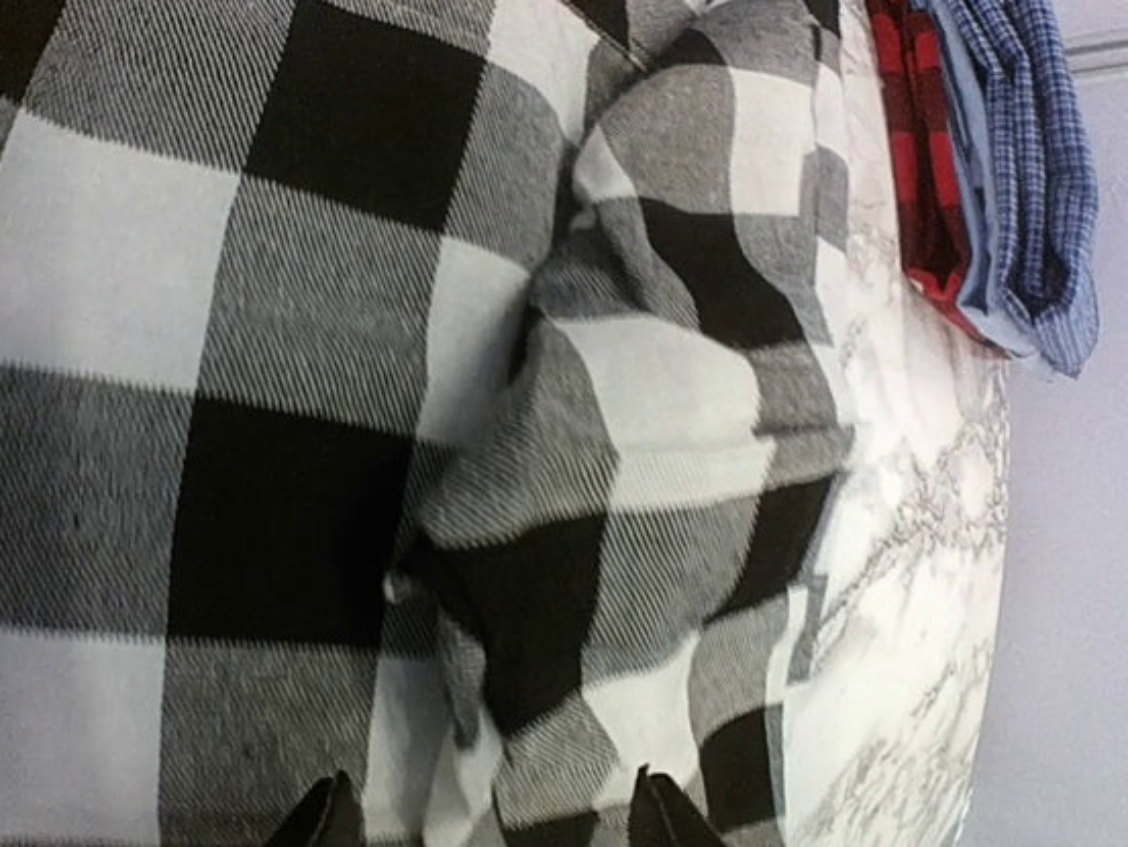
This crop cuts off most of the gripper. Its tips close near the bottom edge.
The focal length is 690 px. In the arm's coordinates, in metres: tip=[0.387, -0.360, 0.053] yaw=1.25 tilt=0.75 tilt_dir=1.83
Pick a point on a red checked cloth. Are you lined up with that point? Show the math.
Red checked cloth: pixel (914, 143)
Spot straight below the gripper: (376, 729)
Offset right in the picture ≈ 0.298 m
Offset up in the picture ≈ 0.198 m
Picture right, in the arm's axes = (cos(yaw), sin(yaw)) = (cos(1.25), sin(1.25)) = (0.315, 0.949)
Picture up, in the arm's axes = (-sin(yaw), cos(yaw)) = (-0.949, 0.315)
Move = offset right × picture right + offset up × picture up = 0.298 × (0.315, 0.949) + 0.198 × (-0.949, 0.315) = (-0.094, 0.345) m
Target = tip + move = (0.387, -0.360) + (-0.094, 0.345) = (0.293, -0.015) m
Length of the move = √((-0.094)² + 0.345²) = 0.358 m
Lined up (within 0.02 m)? 0.358 ≥ 0.02, so no
